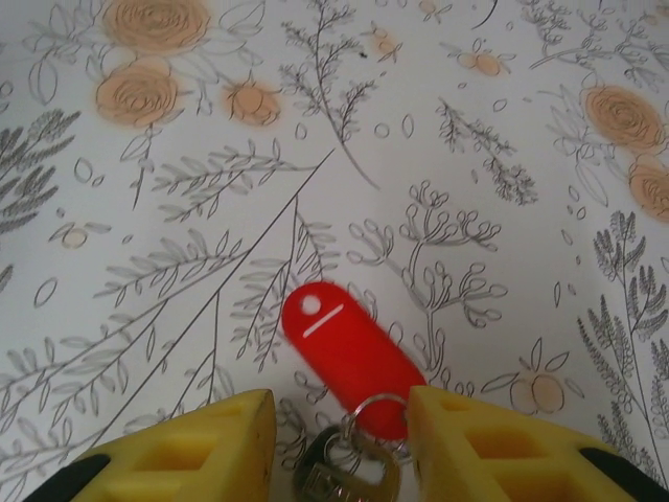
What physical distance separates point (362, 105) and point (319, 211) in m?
0.052

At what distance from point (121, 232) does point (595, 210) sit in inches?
6.43

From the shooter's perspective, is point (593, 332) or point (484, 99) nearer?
point (593, 332)

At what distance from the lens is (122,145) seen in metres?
0.130

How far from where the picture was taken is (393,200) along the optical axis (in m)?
0.138

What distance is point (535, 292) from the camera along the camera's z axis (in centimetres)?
13.2

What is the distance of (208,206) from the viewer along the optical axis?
0.412ft

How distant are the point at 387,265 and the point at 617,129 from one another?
0.130 m

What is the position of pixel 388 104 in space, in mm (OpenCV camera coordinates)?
(20, -57, 158)

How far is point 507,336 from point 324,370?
58mm

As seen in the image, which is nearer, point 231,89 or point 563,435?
point 563,435

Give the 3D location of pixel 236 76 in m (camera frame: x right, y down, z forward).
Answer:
(-0.038, -0.065, 0.152)

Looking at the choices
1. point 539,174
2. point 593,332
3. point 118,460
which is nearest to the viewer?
point 118,460

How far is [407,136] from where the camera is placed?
0.500 feet

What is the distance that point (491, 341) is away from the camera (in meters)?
0.122

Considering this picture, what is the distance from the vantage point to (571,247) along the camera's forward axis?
0.467ft

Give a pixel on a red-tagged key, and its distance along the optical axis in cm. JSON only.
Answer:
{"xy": [350, 354], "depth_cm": 10.9}

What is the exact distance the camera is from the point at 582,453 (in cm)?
6.1
